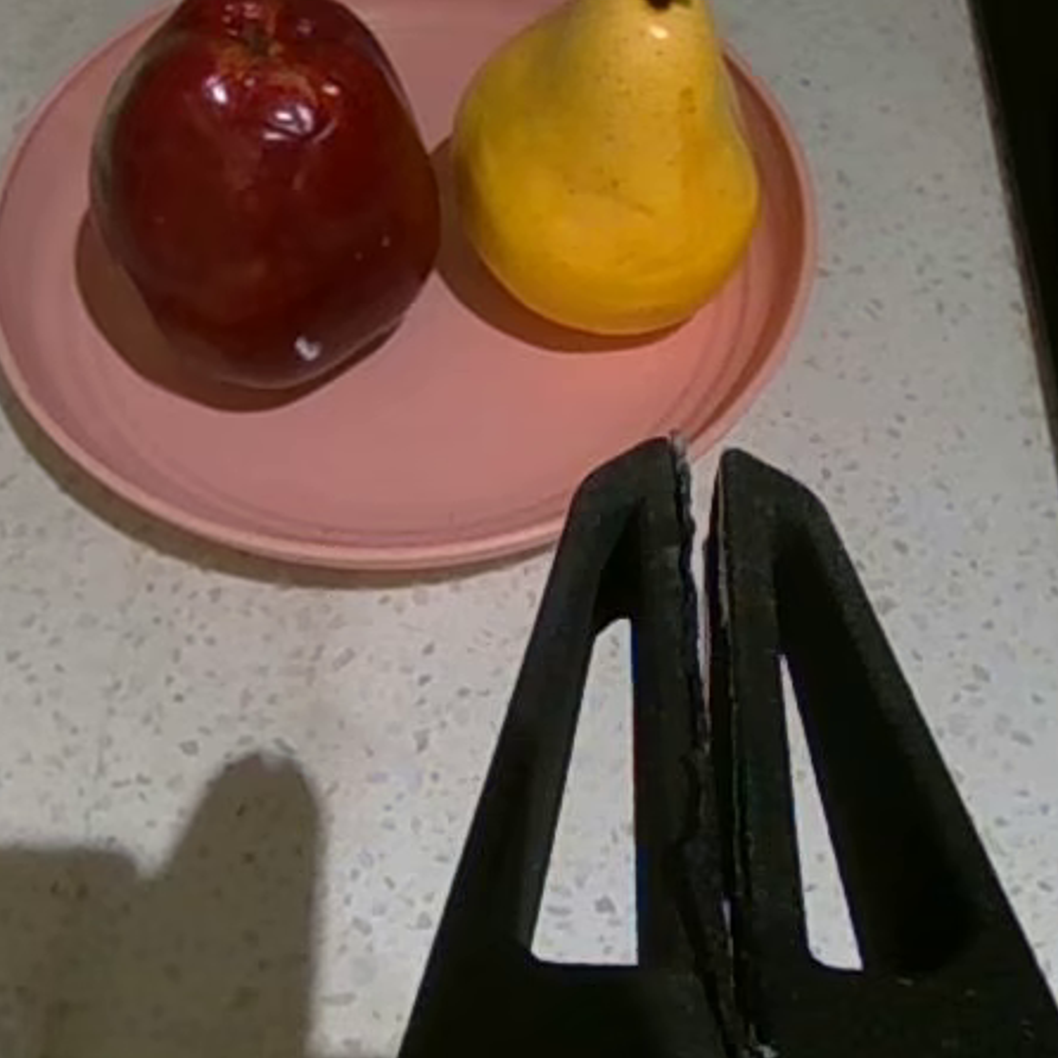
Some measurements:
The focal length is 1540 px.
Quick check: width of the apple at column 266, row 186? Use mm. 68 millimetres
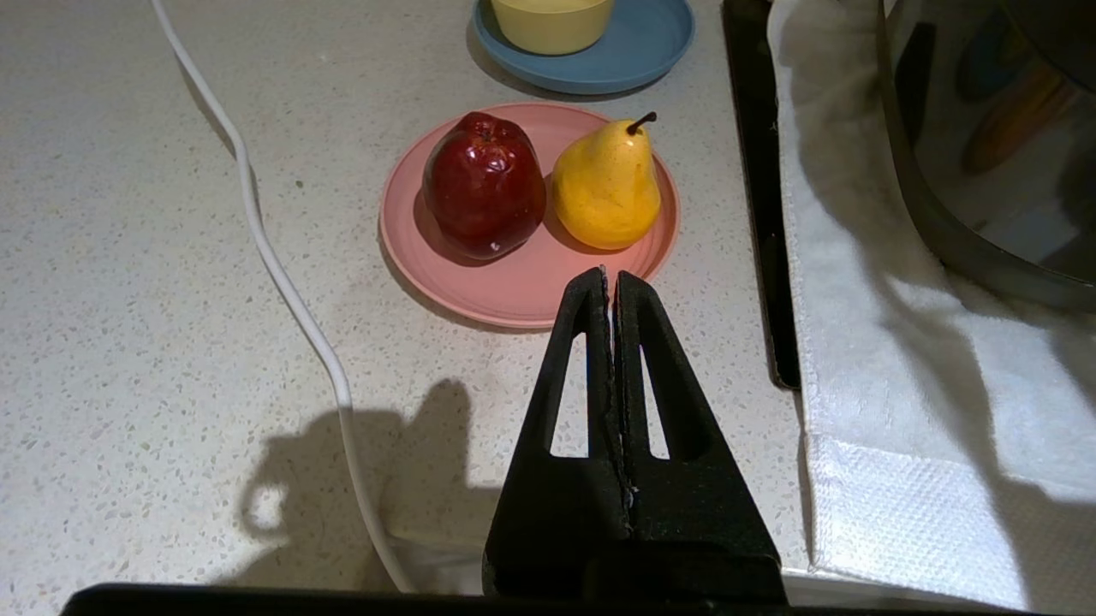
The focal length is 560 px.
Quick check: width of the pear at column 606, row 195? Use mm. 62 millimetres
